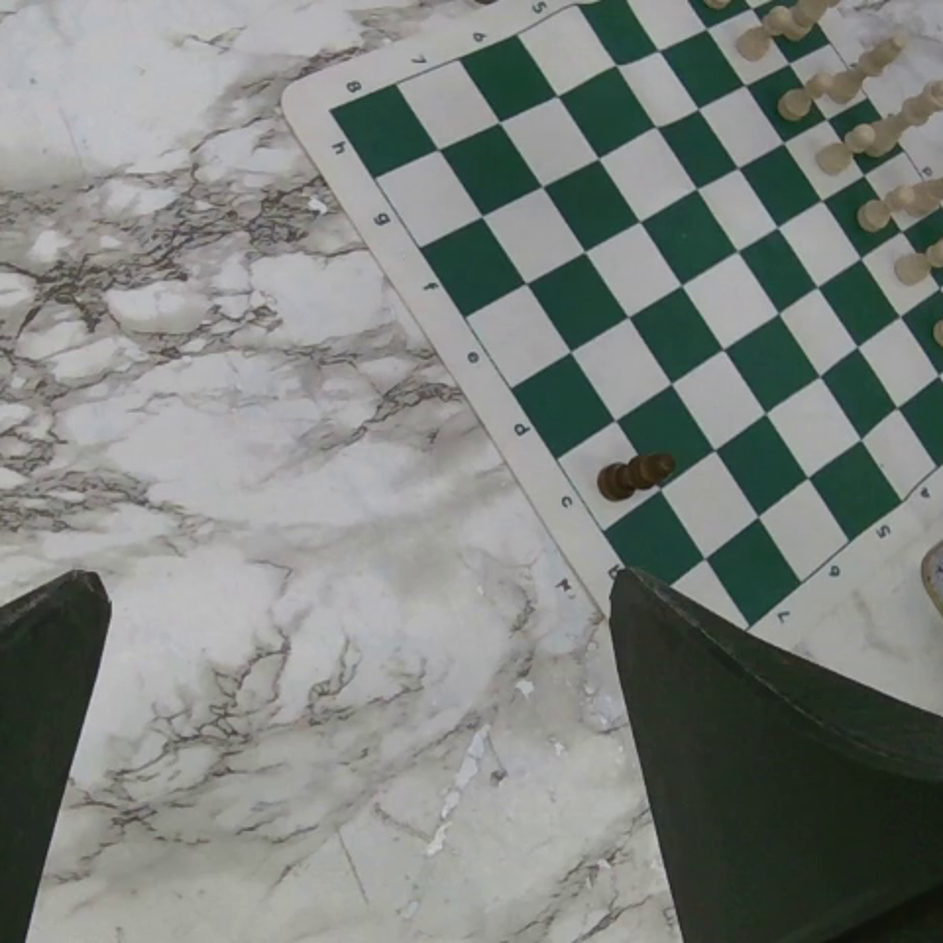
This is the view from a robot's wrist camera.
Counting only the direction the gripper points, the green-and-white checkered board @ [663, 305] is ahead of the jaw tips by 24 cm.
Relative to the jaws, the side-to-side position of the green-and-white checkered board @ [663, 305] is 14 cm to the right.
